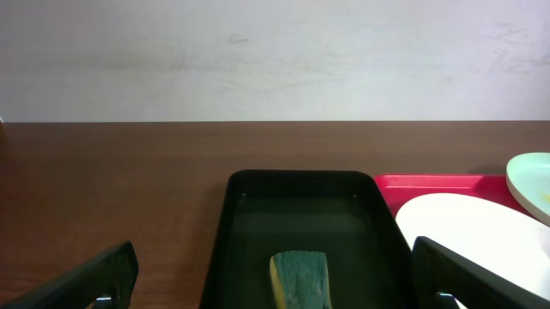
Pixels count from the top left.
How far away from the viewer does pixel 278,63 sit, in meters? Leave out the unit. 0.561
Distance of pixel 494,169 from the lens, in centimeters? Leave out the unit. 46.4
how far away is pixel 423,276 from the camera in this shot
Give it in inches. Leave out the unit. 3.5
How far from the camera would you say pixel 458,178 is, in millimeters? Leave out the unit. 409
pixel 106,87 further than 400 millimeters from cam yes
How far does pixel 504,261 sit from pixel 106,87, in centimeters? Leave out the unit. 69.7
